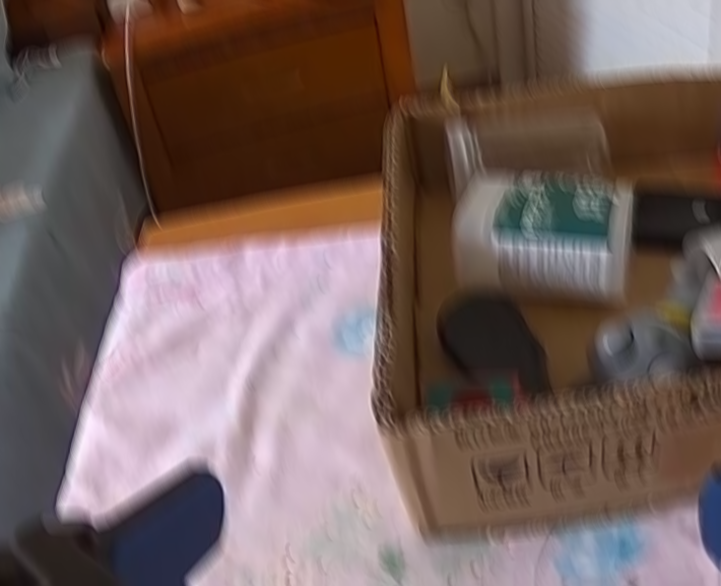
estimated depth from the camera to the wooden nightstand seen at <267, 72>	45.0 inches
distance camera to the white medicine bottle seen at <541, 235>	13.4 inches
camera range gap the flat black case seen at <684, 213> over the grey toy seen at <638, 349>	4.0 inches
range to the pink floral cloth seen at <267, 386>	15.2 inches
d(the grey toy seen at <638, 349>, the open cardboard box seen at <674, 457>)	1.9 inches
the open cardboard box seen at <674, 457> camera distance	10.2 inches
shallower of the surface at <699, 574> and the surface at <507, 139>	The surface at <699, 574>
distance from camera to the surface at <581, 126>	15.9 inches
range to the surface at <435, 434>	9.8 inches
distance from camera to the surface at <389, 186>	14.8 inches
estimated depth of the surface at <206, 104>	45.4 inches
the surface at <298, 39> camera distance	43.9 inches
